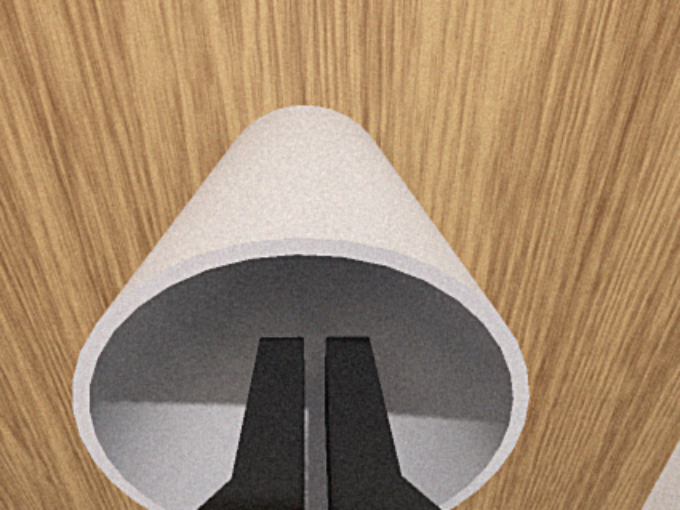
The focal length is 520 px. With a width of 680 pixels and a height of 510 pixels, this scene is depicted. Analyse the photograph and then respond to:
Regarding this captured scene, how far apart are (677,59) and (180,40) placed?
6.44 inches

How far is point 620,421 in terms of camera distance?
10.94 inches

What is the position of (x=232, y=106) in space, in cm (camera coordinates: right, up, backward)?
(-3.7, 5.1, -17.9)

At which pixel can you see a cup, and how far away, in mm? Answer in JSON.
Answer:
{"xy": [216, 318], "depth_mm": 160}

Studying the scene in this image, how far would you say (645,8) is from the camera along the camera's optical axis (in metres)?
0.171

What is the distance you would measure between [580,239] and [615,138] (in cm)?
4.2

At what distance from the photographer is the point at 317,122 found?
0.157m

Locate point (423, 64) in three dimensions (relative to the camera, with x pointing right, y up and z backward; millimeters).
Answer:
(27, 63, -176)

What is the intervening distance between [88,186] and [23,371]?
107 millimetres

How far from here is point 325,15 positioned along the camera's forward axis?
16.6 centimetres

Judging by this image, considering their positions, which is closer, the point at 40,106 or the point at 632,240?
the point at 40,106

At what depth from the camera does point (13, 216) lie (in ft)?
0.644

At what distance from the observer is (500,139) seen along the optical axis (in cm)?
19.1

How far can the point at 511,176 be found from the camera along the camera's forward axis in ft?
0.653

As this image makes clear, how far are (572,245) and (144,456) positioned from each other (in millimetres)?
179

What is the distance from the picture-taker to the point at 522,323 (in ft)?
0.781
